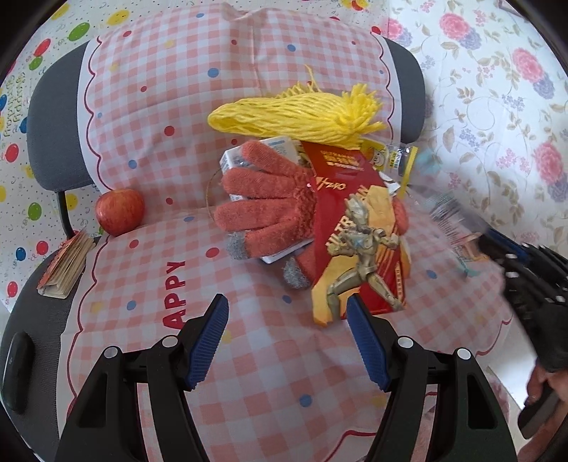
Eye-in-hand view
Check if the red paper bag at pixel 359,227 is closer to camera than point 453,113. True or false?
=> true
How far is point 147,159 from me, looking through this camera (inches)? Number only.
=> 10.1
Guess how far point 329,111 is from the lens. (Unit: inches) Number only.
=> 6.2
